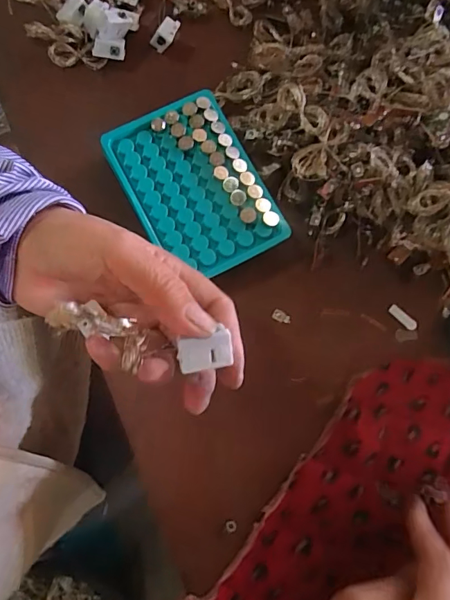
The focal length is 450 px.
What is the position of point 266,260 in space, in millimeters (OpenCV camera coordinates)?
(27, -38, 364)

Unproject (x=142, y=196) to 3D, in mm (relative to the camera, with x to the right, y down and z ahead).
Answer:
(-65, -83, 323)

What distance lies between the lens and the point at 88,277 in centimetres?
23.4

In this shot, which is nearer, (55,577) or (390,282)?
(390,282)

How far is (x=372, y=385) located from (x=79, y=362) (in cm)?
27.8

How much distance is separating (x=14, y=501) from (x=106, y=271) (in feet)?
0.699

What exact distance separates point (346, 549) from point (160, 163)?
11.95 inches

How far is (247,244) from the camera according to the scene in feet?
1.095

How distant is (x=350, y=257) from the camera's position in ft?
1.263

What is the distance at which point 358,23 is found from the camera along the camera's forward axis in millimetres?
381

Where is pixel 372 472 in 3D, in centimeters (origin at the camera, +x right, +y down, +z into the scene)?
(9.7, 11.5, 36.6)

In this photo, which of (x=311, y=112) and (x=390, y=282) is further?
(x=390, y=282)

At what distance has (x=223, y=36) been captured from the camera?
0.377 metres

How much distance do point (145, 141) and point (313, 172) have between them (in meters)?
0.128

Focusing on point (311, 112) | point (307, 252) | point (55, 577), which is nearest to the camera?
point (311, 112)

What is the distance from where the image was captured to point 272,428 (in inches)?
14.13

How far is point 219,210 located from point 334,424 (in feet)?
0.588

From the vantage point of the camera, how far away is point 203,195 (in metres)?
0.331

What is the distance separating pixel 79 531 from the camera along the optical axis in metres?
0.947

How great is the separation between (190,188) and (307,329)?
14.4cm

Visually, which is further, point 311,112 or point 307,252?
point 307,252

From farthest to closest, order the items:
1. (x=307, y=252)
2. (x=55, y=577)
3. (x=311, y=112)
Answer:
(x=55, y=577) → (x=307, y=252) → (x=311, y=112)

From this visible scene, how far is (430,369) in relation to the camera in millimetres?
382
